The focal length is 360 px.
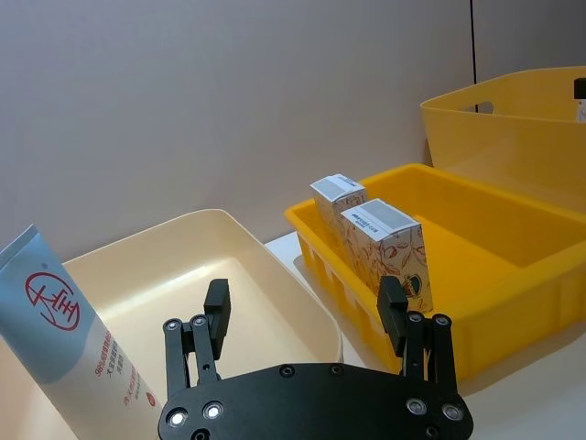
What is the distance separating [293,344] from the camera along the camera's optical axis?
31.8 cm

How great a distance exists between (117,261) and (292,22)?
360 mm

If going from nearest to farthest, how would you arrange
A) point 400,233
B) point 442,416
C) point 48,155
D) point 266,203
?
point 442,416 < point 400,233 < point 48,155 < point 266,203

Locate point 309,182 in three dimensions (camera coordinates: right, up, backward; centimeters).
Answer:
(2.5, 5.5, -51.3)

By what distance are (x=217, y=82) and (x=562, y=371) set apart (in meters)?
0.42

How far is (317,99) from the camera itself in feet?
1.56

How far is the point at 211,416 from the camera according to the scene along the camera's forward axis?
0.11 metres

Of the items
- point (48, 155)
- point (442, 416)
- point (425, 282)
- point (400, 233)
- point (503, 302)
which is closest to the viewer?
point (442, 416)

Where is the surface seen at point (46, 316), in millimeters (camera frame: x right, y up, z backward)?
(-128, -49, -186)

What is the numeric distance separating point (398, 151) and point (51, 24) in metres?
0.46

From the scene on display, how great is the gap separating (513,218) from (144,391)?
324mm

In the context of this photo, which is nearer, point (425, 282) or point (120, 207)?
point (425, 282)

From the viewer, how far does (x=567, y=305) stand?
24.8cm

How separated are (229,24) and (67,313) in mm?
351

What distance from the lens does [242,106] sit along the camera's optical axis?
445mm

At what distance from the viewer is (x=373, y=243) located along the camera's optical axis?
25.1 cm

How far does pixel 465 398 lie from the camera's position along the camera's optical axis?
23.7cm

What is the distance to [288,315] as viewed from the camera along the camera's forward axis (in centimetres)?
32.1

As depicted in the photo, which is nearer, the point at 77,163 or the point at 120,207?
the point at 77,163

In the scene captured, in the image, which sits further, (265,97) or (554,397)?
(265,97)

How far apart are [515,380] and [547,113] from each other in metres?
0.46

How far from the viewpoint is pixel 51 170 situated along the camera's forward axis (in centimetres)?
39.3

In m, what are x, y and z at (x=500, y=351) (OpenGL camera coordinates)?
(0.145, -0.090, -0.249)
